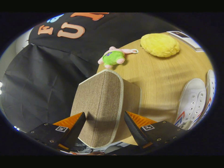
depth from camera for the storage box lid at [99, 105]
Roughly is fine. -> Depth: 0.13 meters.
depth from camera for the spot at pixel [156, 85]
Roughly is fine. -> Depth: 0.22 meters.
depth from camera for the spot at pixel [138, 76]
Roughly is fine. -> Depth: 0.30 meters.
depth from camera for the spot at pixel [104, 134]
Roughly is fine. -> Depth: 0.11 meters.
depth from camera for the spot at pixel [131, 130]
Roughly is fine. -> Depth: 0.09 meters.
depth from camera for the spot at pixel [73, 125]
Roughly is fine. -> Depth: 0.08 meters.
